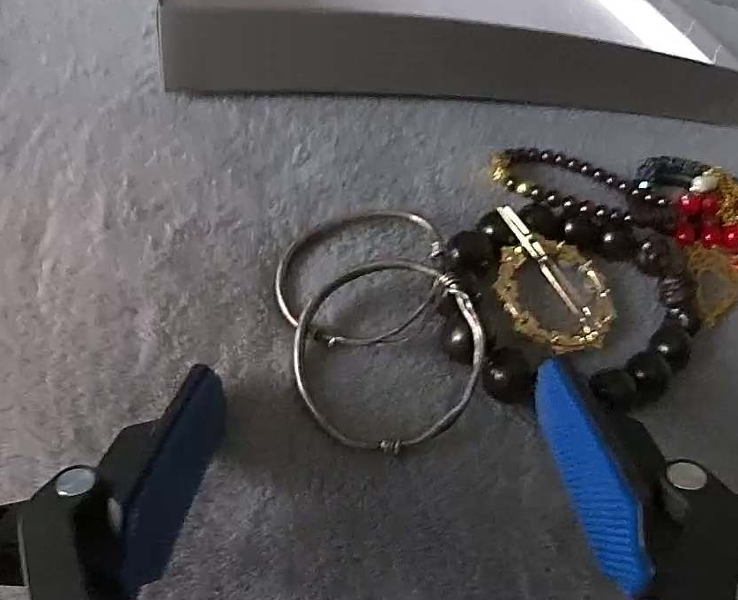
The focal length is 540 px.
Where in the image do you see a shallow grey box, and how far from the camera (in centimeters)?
(428, 65), 19.0 centimeters

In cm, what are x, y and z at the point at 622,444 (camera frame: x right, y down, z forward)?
(4.3, 2.6, 8.3)

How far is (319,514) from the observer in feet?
0.361

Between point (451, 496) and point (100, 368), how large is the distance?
0.087m

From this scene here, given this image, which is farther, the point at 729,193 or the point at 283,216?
the point at 729,193

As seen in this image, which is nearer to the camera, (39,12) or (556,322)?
(556,322)

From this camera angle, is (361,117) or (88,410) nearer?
(88,410)

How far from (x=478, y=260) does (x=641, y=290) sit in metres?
0.060

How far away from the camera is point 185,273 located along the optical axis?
141 millimetres

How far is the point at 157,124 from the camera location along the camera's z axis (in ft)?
0.570

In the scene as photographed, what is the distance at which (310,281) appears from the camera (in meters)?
0.148

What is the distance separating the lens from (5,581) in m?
0.064

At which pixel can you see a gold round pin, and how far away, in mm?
(555, 299), 154 mm

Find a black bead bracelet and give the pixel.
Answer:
[652,378]

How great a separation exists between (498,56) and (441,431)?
0.473ft

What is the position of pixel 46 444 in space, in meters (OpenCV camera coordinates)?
(-0.073, 0.035, 0.105)

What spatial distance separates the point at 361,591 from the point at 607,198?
0.528 ft

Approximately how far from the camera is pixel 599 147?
0.688 feet

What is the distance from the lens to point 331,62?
0.596 ft

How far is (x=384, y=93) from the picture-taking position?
0.199m
